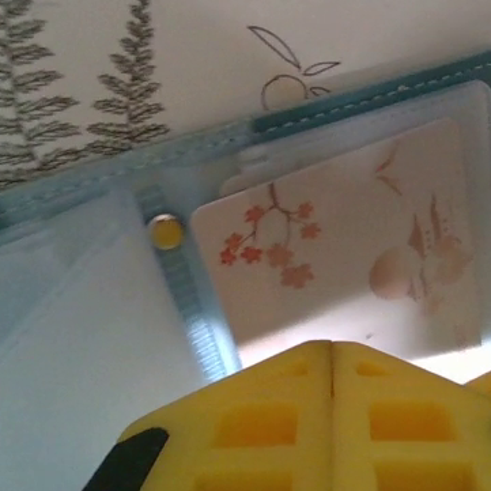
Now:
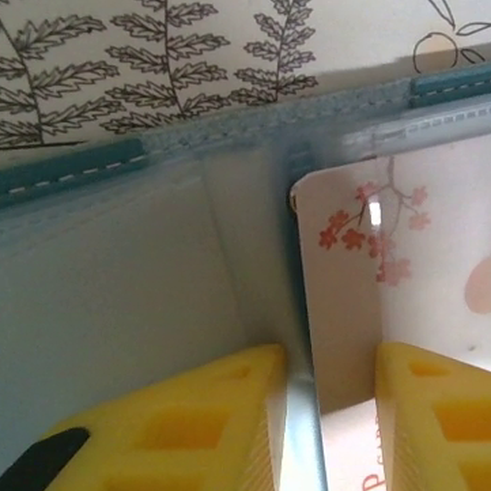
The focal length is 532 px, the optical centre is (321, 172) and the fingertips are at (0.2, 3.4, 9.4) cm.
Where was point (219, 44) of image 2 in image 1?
[68, 104]
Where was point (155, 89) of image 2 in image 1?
[12, 148]
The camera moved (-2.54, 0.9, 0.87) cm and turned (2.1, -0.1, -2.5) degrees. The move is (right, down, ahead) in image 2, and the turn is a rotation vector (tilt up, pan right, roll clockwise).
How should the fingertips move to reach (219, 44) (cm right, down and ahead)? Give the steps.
Match in image 1: (68, 104)
Lens distortion: small
Without the rotation = (68, 104) rotated by (-2.1, 0.1, 2.5) degrees = (73, 113)
Shift in x = 73 - 219 = -146 px
Pixels from centre = 73 - 321 = -248 px
Depth = (focal length · move right - pixels from centre · move ahead) / shift = (532 · (-2.54) - (-248) · 0.87) / (-146) = (-1351.28 - (-215.76)) / (-146) = -1135.52 / (-146) = 7.8 cm
Right of the camera = (x - centre x) · depth / focal length = (219 - 321) · 7.8 / 532 = -1.5 cm
Down from the camera = (y - centre y) · depth / focal length = (44 - 172) · 7.8 / 532 = -1.9 cm
From the fingertips = (right, down, depth) - fingertips = (-1.5, -1.9, 7.8) - (0.2, 3.4, 9.4) = (-1.7, -5.3, -1.6) cm
Is that point where the fingertips would close? no
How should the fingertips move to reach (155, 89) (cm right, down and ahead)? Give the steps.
Match in image 1: (12, 148)
Lens distortion: small
Without the rotation = (12, 148) rotated by (-2.1, 0.1, 2.5) degrees = (15, 154)
Shift in x = 15 - 155 = -140 px
Pixels from centre = 15 - 321 = -306 px
Depth = (focal length · move right - pixels from centre · move ahead) / shift = (532 · (-2.54) - (-306) · 0.87) / (-140) = (-1351.28 - (-266.22)) / (-140) = -1085.06 / (-140) = 7.8 cm
Right of the camera = (x - centre x) · depth / focal length = (155 - 321) · 7.8 / 532 = -2.4 cm
Down from the camera = (y - centre y) · depth / focal length = (89 - 172) · 7.8 / 532 = -1.2 cm
From the fingertips = (right, down, depth) - fingertips = (-2.4, -1.2, 7.8) - (0.2, 3.4, 9.4) = (-2.6, -4.6, -1.6) cm
Is that point where the fingertips would close? no
